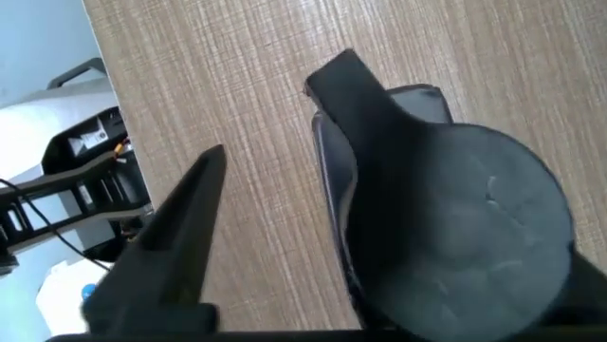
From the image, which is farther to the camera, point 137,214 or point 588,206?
point 137,214

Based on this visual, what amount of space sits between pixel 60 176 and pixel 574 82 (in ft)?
2.844

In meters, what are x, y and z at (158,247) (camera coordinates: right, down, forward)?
(-0.037, 0.020, 0.080)

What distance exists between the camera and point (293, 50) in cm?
18.3

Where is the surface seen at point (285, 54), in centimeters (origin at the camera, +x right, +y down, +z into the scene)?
(-1.0, -6.9, 18.3)

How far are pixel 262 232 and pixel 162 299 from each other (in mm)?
121

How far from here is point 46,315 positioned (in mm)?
767

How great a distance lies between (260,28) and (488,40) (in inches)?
5.28

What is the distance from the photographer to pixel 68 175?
69.6 cm

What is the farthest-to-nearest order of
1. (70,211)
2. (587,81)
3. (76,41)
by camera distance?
(76,41) > (70,211) > (587,81)

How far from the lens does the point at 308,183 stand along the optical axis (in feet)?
0.609

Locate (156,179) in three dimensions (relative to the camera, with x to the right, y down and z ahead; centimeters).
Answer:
(-8.9, 0.5, 18.8)

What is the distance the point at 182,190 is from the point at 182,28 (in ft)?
0.430

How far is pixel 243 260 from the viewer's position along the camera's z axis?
0.622 ft

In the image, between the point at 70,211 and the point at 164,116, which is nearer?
the point at 164,116

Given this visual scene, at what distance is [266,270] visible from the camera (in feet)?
0.622

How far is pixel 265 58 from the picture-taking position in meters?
0.183

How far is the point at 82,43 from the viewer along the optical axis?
0.941 metres

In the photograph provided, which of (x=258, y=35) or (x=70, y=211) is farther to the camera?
(x=70, y=211)

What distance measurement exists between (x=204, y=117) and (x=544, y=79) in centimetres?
20.1

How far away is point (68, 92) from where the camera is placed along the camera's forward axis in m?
0.759

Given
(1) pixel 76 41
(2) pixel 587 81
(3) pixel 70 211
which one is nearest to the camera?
(2) pixel 587 81

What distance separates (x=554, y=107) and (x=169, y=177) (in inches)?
9.12
